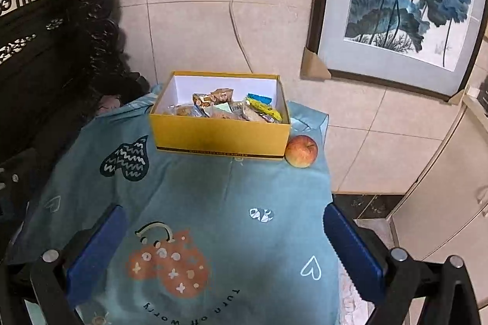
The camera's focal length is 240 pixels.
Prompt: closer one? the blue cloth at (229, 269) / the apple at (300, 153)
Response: the blue cloth

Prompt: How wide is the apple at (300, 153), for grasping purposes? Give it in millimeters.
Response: around 77 millimeters

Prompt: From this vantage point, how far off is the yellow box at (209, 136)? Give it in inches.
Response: around 22.0 inches

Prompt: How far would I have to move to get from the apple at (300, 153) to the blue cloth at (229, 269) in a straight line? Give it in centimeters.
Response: around 30.0 centimeters

